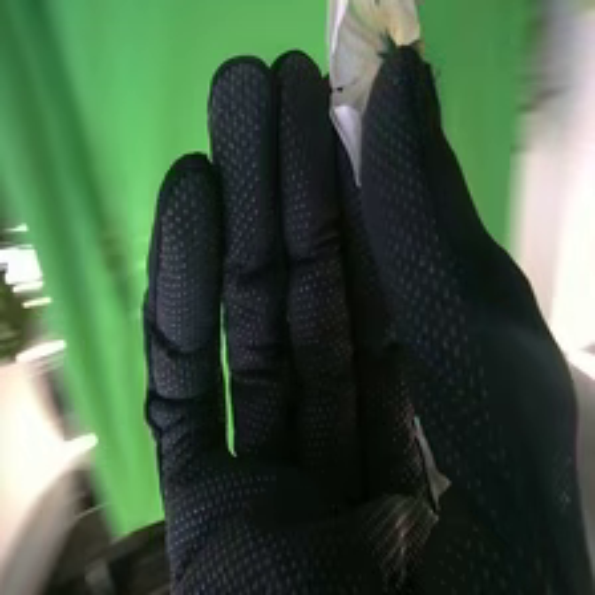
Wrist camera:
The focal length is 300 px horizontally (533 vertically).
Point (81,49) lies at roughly 96.4 centimeters from the camera.
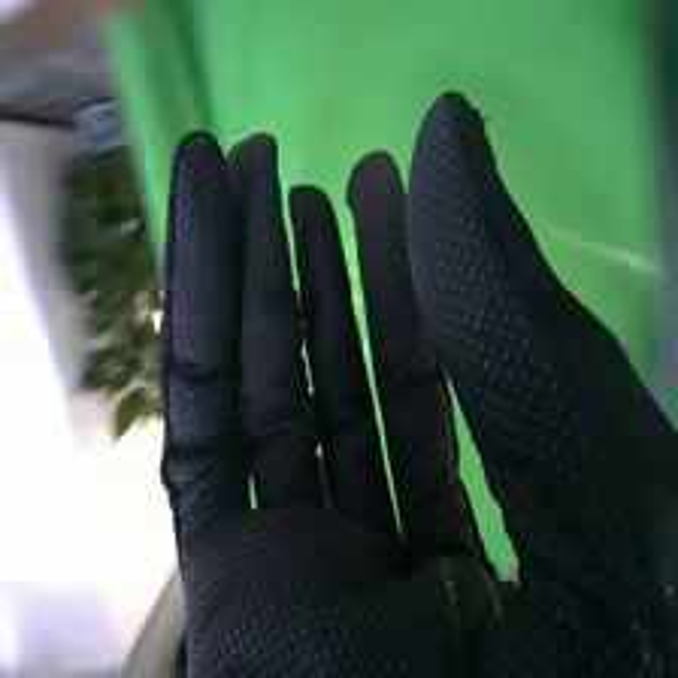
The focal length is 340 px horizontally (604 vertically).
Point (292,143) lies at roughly 108.9 centimeters from the camera.
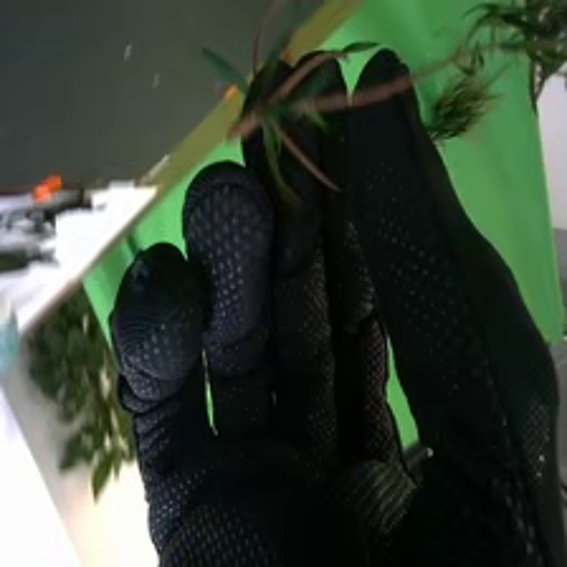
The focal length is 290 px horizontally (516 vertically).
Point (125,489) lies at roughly 274.8 centimeters from the camera.
